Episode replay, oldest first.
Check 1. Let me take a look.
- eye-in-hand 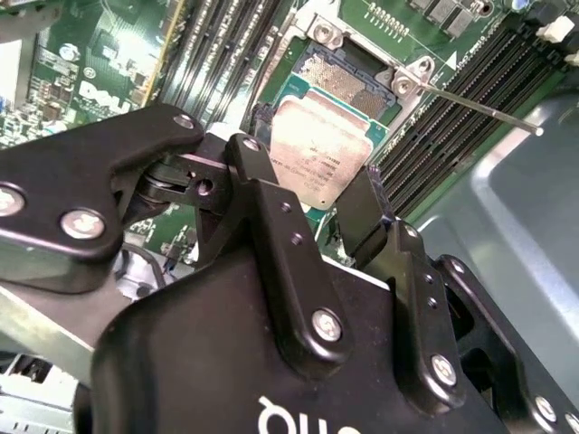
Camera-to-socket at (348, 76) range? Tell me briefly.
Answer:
The socket at (348, 76) sits about 0.174 metres away.
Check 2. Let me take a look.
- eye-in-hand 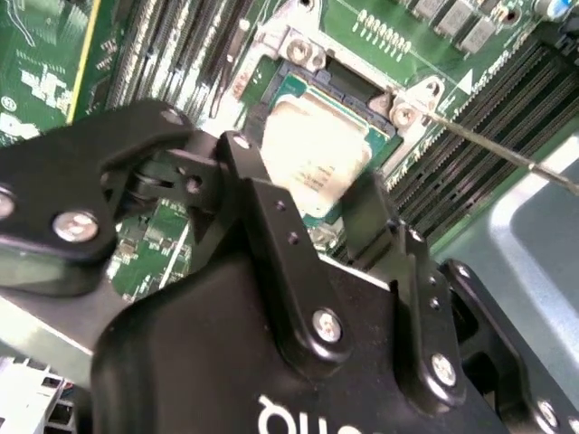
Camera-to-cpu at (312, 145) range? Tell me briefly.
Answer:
0.143 metres or so.
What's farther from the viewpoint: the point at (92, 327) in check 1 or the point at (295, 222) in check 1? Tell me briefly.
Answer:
Farther: the point at (295, 222) in check 1
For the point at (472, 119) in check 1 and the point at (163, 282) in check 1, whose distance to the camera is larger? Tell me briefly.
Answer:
The point at (163, 282) in check 1 is more distant.
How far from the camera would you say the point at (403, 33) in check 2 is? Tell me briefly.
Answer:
It's roughly 0.126 metres from the lens.
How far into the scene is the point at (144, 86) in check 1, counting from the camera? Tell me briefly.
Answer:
Maybe 0.182 metres.
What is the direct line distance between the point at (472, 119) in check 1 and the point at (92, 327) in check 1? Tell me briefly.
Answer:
Just about 0.197 metres.
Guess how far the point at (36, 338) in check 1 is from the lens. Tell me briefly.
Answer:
Its depth is about 0.061 metres.
